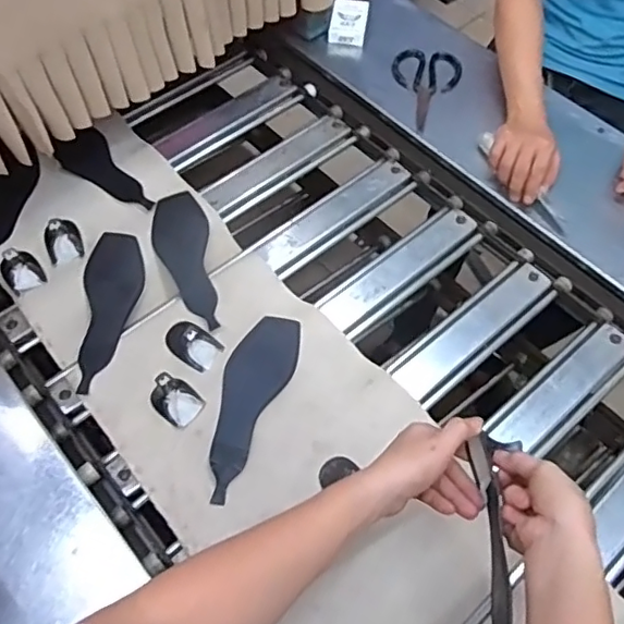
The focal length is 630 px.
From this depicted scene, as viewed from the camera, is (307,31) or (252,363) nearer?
(252,363)

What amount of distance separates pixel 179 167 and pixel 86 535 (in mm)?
566

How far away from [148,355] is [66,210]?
0.945ft

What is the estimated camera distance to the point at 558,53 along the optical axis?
3.385 ft

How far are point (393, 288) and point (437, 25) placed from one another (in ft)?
1.75

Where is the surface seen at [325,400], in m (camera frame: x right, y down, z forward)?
(0.016, 0.107, 0.765)

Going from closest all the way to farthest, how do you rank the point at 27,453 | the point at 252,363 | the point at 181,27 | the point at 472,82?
the point at 27,453
the point at 252,363
the point at 181,27
the point at 472,82

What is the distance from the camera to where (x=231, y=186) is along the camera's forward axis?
965mm

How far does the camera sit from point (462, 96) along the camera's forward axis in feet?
3.32

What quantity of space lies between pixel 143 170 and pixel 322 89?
0.34 metres

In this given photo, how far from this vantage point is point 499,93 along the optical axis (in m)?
1.01

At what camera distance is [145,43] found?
0.85 metres

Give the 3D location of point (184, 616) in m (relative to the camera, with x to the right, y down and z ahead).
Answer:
(-0.089, 0.212, 0.441)

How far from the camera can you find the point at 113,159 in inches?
38.31

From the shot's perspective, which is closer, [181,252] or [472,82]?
[181,252]

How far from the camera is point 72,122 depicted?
2.786 ft

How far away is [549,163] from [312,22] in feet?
1.58

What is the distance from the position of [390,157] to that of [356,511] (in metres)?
0.63

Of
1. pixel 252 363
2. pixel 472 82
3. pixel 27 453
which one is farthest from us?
pixel 472 82

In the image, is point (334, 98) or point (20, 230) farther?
point (334, 98)

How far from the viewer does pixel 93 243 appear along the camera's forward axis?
2.961 feet

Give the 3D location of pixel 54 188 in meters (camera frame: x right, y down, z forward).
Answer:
(-0.389, -0.186, 0.958)

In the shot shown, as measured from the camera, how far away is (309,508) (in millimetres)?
516
